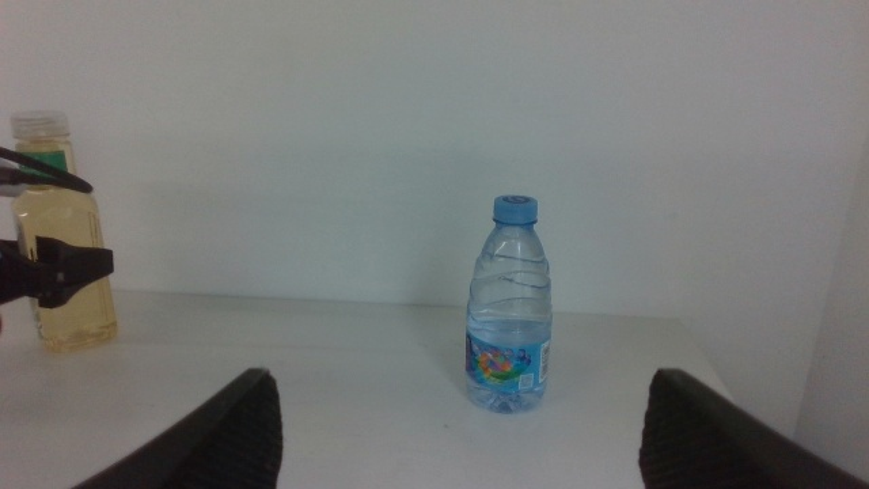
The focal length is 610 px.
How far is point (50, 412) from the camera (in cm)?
47.1
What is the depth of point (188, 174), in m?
0.657
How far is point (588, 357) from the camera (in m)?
0.578
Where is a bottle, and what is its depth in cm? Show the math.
Location: (508, 334)
Opposite edges: (504, 412), (515, 196)
Apparent span = √((515 − 504)² + (412 − 196)²) = 216 px
Actual span ≈ 16.9 cm
Distance = focal length × actual span / apparent span = 610 × 16.9 / 216 = 47.7 cm
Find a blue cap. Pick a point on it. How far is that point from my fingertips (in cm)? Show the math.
Where the fingertips would meet: at (468, 409), depth ≈ 11.9 cm
Blue cap: at (513, 205), depth ≈ 43.9 cm
Ahead = object depth − fingertip depth = 43.9 − 11.9 = 32.0 cm
Right of the fingertips ≈ 5.0 cm
Down from the fingertips ≈ -6.0 cm
Distance = √(ahead² + right² + down²) = √(32.0² + 5.0² + (-6.0)²) = 32.9 cm
